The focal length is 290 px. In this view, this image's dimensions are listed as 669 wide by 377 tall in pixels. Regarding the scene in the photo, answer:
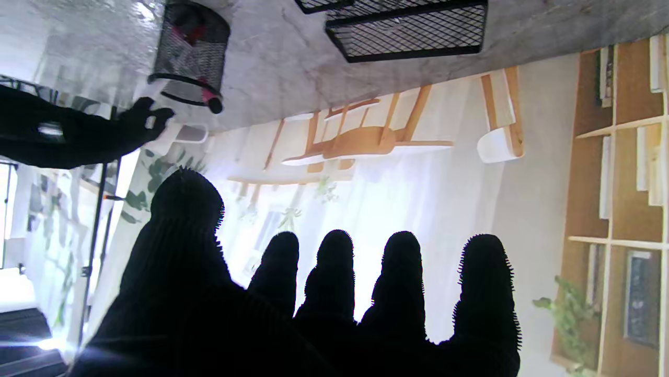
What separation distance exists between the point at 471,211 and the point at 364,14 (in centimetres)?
26.1

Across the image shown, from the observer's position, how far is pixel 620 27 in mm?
281

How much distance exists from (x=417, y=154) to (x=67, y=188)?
1998mm

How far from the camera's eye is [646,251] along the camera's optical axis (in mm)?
240

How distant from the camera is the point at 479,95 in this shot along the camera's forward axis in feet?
1.308

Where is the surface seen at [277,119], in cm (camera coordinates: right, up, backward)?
(-13.0, 19.1, -74.6)

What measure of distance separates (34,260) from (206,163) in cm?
210.4

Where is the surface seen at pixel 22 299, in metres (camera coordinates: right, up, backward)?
(-2.272, -0.795, -2.080)

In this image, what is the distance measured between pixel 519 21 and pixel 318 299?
1.158 feet

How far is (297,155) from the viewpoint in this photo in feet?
2.202

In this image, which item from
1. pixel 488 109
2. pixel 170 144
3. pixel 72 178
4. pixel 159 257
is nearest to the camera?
pixel 159 257

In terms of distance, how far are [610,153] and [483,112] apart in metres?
0.144

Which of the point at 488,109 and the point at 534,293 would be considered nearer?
the point at 534,293

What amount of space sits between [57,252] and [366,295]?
2.033 m

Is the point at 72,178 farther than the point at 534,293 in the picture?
Yes

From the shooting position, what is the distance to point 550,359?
25.7 centimetres

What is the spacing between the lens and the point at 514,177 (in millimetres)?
329

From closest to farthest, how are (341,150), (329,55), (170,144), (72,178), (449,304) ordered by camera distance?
(449,304) < (329,55) < (341,150) < (170,144) < (72,178)

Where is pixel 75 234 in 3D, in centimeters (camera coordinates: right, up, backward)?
(-125.1, -20.8, -140.5)

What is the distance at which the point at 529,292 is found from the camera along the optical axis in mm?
283

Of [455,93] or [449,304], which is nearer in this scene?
[449,304]

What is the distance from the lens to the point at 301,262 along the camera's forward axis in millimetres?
511

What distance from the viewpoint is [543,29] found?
11.90 inches
